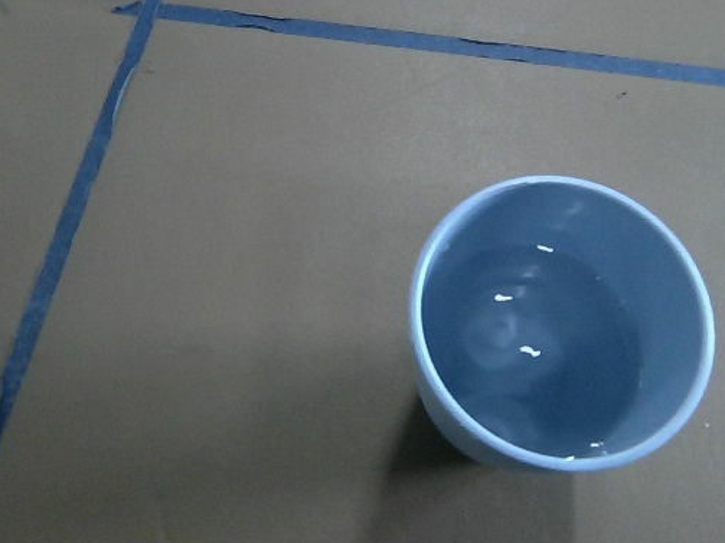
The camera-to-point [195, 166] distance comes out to 12.2 in.
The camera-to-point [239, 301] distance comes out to 11.2 in.
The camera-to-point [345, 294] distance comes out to 11.2 in.
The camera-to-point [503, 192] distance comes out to 7.3 in.
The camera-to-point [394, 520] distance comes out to 10.0 in.
